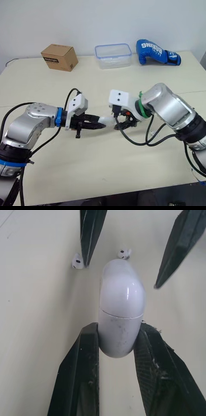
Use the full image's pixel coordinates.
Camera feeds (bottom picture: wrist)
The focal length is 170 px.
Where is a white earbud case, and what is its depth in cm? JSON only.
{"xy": [121, 313], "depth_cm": 6.9}
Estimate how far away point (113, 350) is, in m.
0.079
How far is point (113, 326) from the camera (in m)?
0.072
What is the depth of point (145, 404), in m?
0.071
